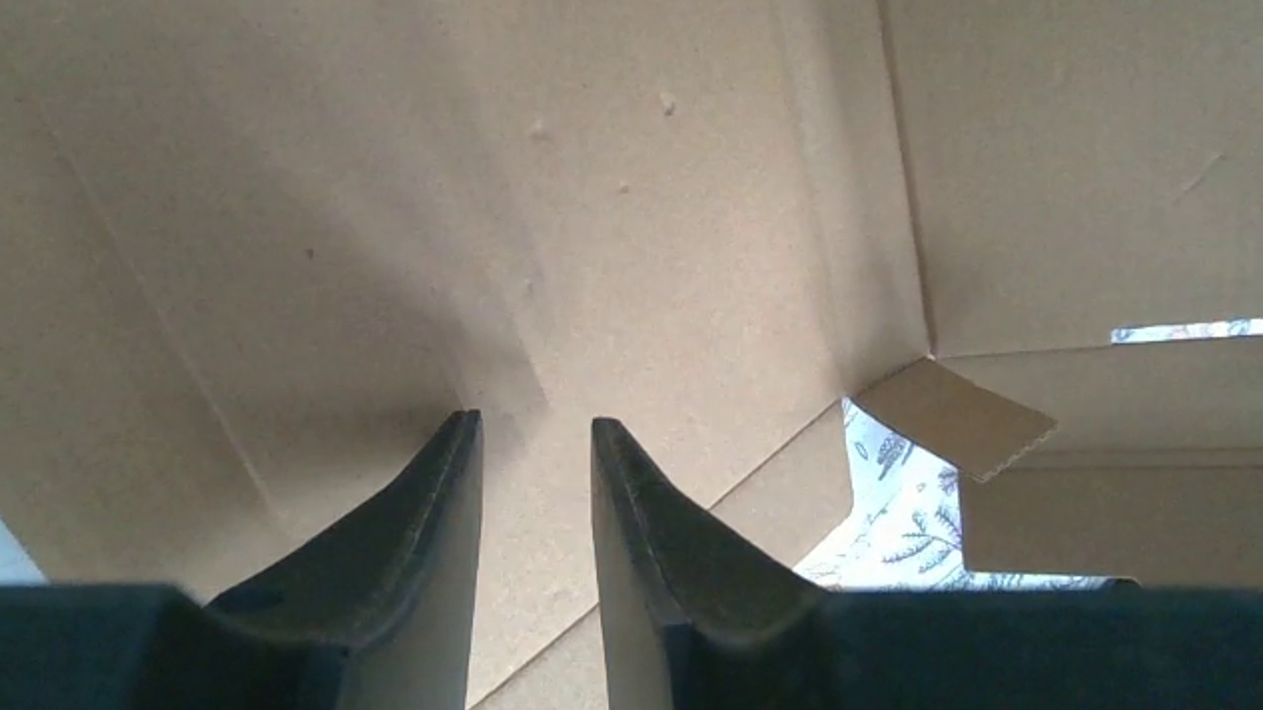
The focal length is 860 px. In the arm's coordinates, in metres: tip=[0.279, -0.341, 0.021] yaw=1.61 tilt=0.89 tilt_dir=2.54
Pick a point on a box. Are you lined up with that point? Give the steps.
Box: pixel (264, 146)
Going straight down, the gripper lands at: (496, 412)
Error right in the picture ≈ -0.040 m
Error up in the picture ≈ 0.048 m
Picture right, in the arm's axes = (cos(yaw), sin(yaw)) = (cos(1.61), sin(1.61)) = (-0.039, 0.999)
Picture up, in the arm's axes = (-sin(yaw), cos(yaw)) = (-0.999, -0.039)
Move = error right × picture right + error up × picture up = -0.040 × (-0.039, 0.999) + 0.048 × (-0.999, -0.039) = (-0.046, -0.042) m
Goal = tip + move = (0.279, -0.341) + (-0.046, -0.042) = (0.233, -0.383) m
Distance to move = √((-0.046)² + (-0.042)²) = 0.062 m
Lined up (within 0.02 m)? 0.062 ≥ 0.02, so no
